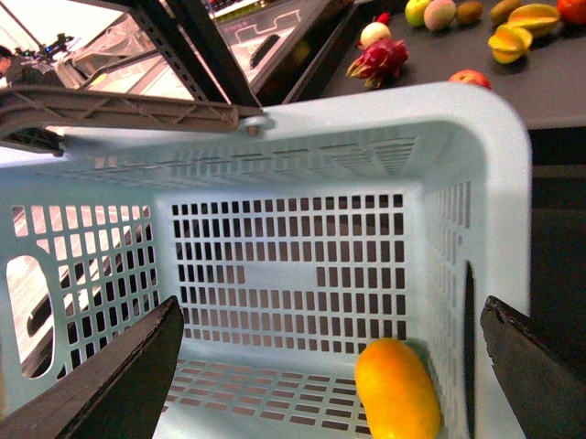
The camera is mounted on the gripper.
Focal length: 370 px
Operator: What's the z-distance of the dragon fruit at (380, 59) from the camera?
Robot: That's 92.9cm.
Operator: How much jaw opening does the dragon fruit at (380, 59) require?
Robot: 11.6cm wide.
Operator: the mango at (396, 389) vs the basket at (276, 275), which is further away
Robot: That would be the basket.
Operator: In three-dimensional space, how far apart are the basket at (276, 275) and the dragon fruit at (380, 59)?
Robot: Approximately 74.1cm.
